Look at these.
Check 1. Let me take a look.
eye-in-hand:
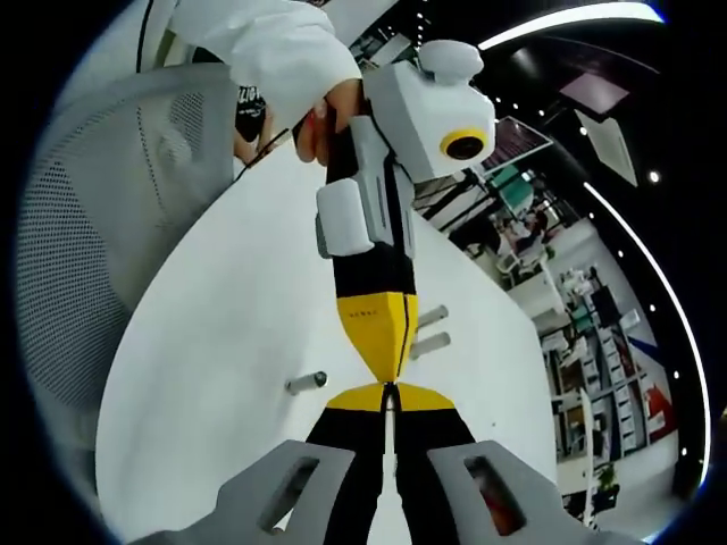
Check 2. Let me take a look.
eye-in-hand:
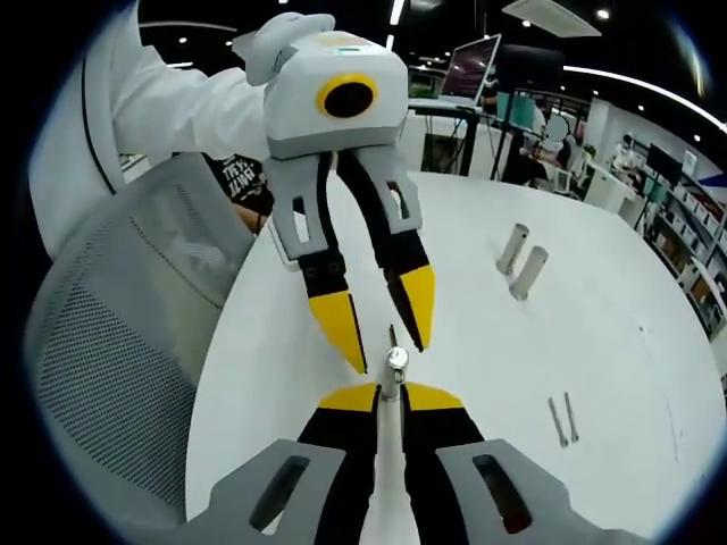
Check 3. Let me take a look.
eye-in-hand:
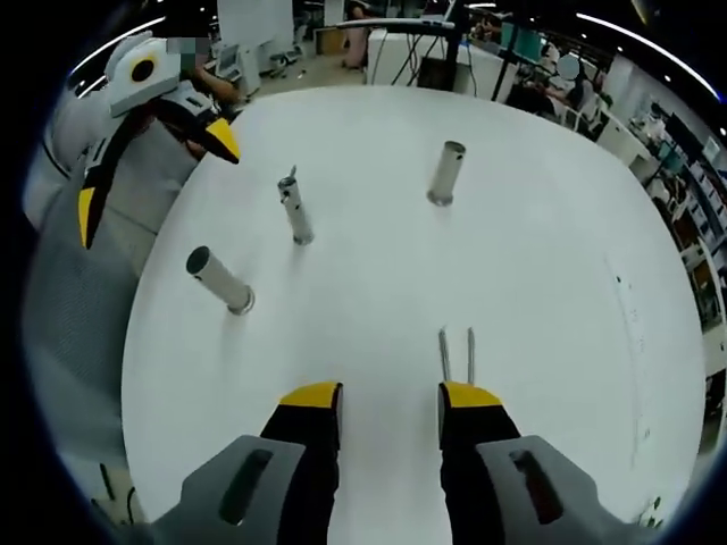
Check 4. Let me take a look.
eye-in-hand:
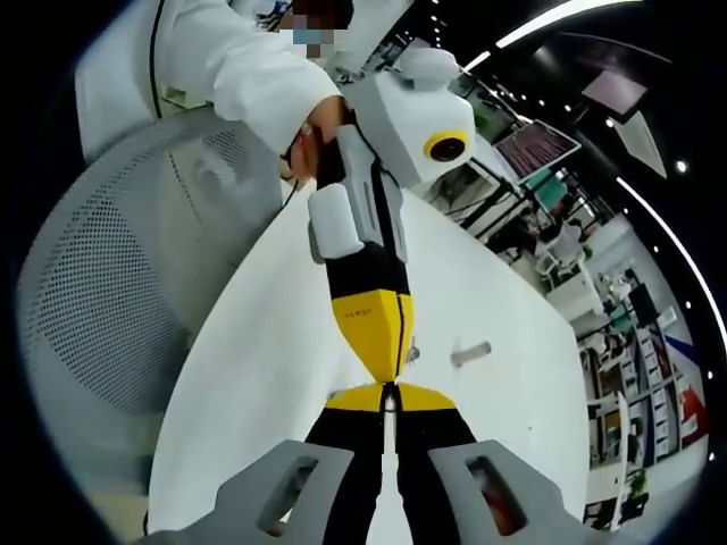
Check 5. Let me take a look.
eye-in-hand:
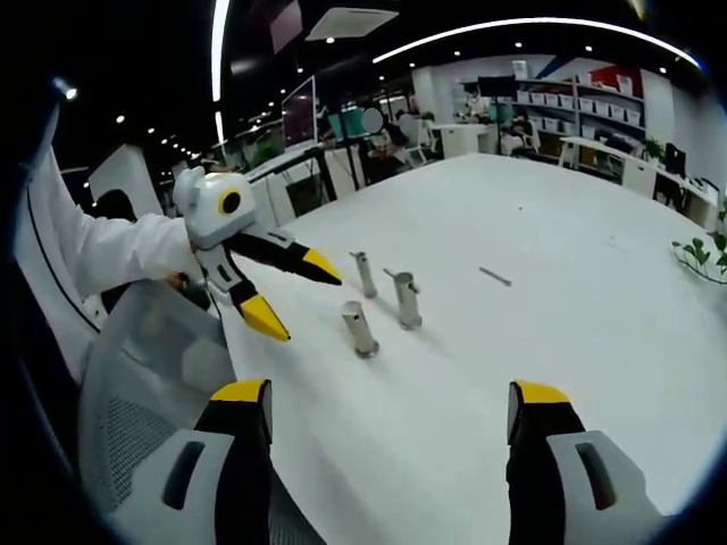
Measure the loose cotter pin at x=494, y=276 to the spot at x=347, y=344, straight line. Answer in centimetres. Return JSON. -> {"result_cm": 20.9}
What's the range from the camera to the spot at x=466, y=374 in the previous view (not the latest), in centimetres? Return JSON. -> {"result_cm": 35.1}
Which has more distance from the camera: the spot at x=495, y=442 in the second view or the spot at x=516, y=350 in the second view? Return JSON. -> {"result": "spot at x=516, y=350 in the second view"}
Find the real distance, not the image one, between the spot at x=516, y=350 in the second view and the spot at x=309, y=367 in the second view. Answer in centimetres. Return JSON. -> {"result_cm": 19.2}
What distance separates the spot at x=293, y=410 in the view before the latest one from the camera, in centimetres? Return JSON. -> {"result_cm": 20.6}
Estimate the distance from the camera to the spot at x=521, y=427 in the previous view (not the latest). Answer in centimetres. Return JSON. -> {"result_cm": 35.1}
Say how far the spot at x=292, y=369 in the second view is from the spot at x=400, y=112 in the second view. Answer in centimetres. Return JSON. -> {"result_cm": 19.9}
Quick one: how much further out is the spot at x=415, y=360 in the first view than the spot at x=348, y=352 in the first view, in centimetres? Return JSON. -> {"result_cm": 6.6}
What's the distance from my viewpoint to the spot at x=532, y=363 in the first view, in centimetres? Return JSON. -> {"result_cm": 70.1}
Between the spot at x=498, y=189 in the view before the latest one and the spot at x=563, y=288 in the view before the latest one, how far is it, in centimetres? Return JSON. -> {"result_cm": 298.6}
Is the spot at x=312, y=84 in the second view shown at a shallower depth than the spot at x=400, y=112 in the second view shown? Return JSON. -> {"result": true}
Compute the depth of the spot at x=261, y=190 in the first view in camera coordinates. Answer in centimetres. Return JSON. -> {"result_cm": 30.6}
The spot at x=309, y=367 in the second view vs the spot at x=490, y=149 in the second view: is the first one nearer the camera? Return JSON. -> {"result": true}
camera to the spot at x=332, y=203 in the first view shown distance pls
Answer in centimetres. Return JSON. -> {"result_cm": 9.8}
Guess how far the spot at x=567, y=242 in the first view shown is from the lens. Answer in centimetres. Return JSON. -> {"result_cm": 420.4}
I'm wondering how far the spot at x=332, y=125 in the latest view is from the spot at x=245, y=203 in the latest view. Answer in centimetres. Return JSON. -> {"result_cm": 197.7}
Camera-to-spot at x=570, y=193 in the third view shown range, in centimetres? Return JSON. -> {"result_cm": 26.5}
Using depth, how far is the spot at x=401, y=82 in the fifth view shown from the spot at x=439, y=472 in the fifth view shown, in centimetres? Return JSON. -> {"result_cm": 617.6}
